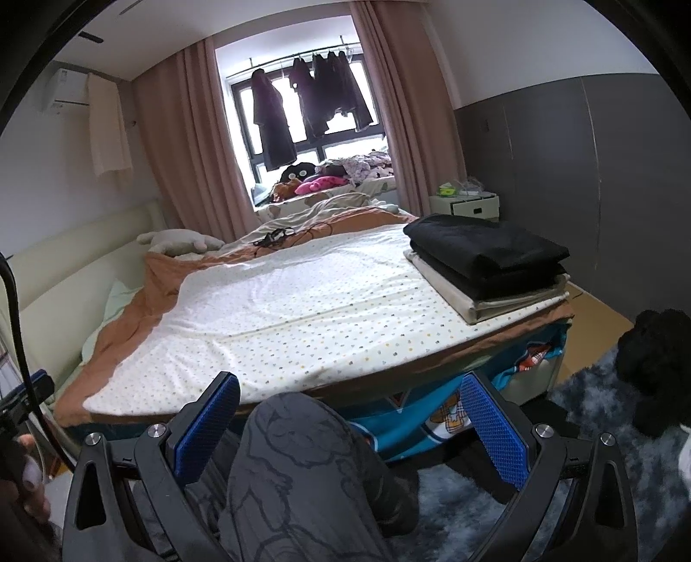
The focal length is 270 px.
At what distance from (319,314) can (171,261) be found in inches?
43.22

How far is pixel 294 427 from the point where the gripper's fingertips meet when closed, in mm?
212

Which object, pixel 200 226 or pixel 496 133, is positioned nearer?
pixel 496 133

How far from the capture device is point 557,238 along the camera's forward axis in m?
1.204

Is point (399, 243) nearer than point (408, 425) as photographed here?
No

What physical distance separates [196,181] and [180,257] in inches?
32.45

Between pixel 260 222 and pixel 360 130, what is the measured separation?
50.37 inches

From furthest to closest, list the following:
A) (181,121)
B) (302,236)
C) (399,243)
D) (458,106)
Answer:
(458,106), (181,121), (302,236), (399,243)

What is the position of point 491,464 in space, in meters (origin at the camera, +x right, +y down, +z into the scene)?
(0.378, 0.437, 0.525)

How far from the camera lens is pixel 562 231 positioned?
114.8cm

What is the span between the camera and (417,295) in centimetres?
62.8

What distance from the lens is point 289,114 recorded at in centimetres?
227.5

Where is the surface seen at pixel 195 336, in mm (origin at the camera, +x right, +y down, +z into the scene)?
(-468, 118, 715)

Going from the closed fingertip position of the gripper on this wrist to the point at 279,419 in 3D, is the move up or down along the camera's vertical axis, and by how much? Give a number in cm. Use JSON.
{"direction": "down", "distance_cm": 11.5}

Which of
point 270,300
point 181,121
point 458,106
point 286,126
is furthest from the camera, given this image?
point 286,126

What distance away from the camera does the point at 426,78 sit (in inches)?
61.01

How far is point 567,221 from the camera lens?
1.083m

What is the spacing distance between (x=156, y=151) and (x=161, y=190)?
14.13 inches

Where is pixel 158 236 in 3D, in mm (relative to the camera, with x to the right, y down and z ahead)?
(-1188, -389, 1323)

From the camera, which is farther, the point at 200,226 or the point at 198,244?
the point at 200,226

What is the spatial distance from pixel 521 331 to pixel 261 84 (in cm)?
270.7

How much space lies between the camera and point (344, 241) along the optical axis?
46.81 inches

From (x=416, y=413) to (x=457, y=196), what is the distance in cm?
170.5

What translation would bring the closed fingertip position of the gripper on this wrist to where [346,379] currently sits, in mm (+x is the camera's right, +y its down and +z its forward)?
(-4, 112, 340)

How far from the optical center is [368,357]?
18.84 inches

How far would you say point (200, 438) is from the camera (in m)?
0.075

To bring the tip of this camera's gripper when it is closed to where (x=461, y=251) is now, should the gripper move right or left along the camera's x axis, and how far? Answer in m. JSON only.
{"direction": "right", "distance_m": 0.216}
